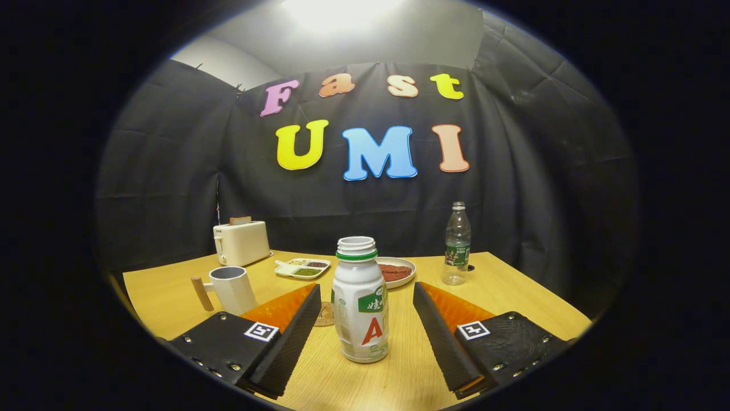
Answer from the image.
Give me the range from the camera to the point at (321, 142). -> around 0.819 meters
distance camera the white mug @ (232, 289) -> around 0.222 meters
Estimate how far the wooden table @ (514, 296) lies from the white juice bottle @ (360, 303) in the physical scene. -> around 0.358 meters
